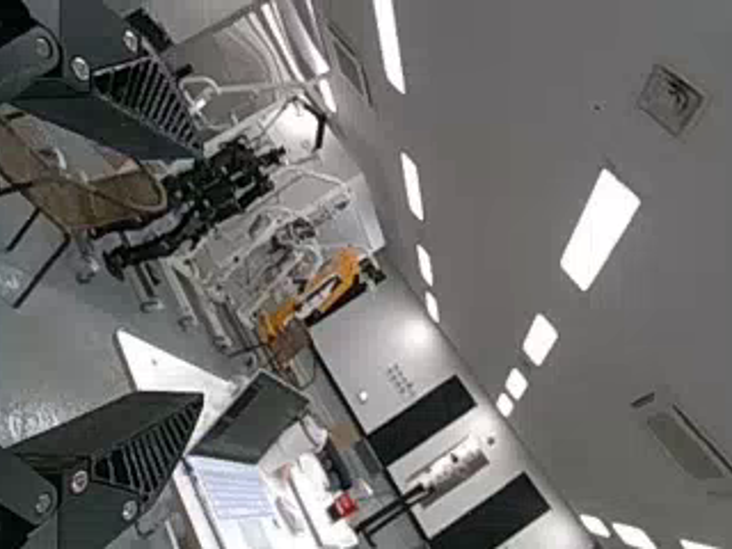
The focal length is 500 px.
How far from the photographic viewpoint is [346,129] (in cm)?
711.9

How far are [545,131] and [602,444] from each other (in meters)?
3.761

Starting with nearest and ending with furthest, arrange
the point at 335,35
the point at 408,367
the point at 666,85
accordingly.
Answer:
the point at 666,85 < the point at 335,35 < the point at 408,367

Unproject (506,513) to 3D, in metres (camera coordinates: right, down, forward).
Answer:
(2.388, 4.063, 8.367)

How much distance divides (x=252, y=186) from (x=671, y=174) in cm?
241.4

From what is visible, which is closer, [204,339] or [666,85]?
[666,85]

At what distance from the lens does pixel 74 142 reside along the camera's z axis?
3.957 meters

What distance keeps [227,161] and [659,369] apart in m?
3.156

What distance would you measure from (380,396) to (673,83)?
7281 mm

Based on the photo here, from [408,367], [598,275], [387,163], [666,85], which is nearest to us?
[666,85]

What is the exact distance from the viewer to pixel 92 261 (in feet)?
9.372

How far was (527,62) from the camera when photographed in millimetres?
2702

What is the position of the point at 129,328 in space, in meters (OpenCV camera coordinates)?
(-1.422, 0.323, 3.006)

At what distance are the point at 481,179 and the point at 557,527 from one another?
6982 mm

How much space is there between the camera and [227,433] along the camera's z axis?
3.631ft

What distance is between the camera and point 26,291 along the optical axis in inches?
81.05

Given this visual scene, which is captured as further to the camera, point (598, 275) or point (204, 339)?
point (204, 339)

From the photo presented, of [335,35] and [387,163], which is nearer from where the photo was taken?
[335,35]

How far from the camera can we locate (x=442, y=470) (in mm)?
8445

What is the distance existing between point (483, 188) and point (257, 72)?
307.0 cm

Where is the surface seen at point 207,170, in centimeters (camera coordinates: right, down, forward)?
(-97.9, -64.3, 307.3)

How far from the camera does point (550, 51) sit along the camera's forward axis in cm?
248.5

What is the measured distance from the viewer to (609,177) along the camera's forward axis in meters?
2.527
